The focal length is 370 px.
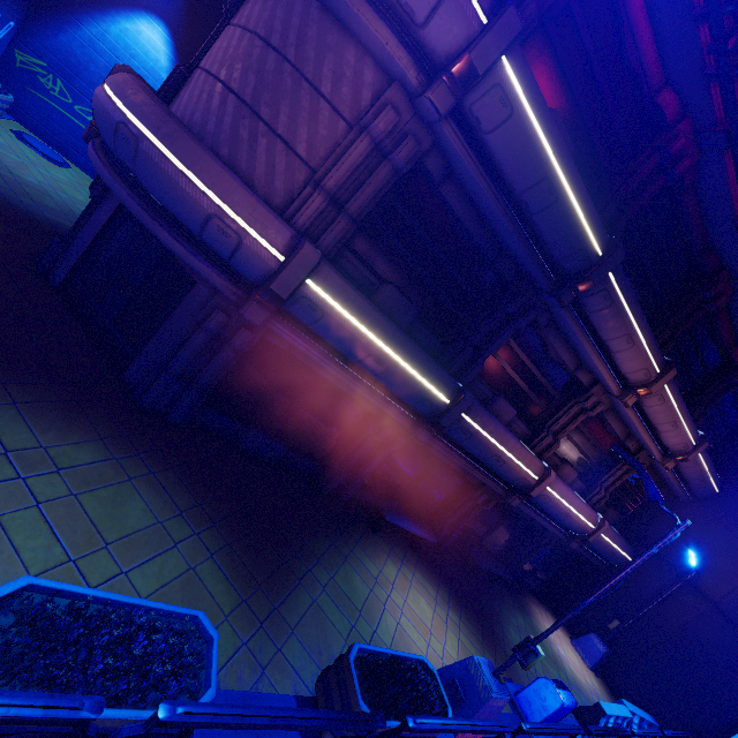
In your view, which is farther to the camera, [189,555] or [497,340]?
[497,340]

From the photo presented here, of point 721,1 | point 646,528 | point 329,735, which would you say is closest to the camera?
point 329,735

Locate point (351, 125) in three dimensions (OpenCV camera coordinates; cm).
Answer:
(-32, -433, 655)

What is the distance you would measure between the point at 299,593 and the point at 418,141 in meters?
8.58

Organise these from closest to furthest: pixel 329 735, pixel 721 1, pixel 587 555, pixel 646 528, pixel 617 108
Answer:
pixel 329 735 < pixel 721 1 < pixel 617 108 < pixel 587 555 < pixel 646 528

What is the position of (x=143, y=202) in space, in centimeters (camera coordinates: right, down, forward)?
(-387, -286, 634)

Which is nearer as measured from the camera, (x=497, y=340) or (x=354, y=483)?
(x=497, y=340)

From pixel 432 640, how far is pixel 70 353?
10035 millimetres

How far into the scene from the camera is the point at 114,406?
6.97 m

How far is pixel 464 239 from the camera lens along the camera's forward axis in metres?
8.31

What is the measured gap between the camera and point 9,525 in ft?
14.3

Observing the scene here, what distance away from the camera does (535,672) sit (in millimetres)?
11250

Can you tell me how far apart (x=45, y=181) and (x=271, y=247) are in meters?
11.8

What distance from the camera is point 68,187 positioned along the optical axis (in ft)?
44.0

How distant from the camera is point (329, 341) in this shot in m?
7.52

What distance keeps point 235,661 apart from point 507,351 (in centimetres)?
905

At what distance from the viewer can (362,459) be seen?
10.3 metres

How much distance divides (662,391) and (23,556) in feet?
48.4

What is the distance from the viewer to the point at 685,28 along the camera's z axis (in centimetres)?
693

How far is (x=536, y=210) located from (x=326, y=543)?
27.9ft

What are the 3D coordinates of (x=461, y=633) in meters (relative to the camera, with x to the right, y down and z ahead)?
(2.48, 7.07, 9.86)

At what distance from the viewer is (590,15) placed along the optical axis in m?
7.05

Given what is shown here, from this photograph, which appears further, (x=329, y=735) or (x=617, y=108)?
(x=617, y=108)
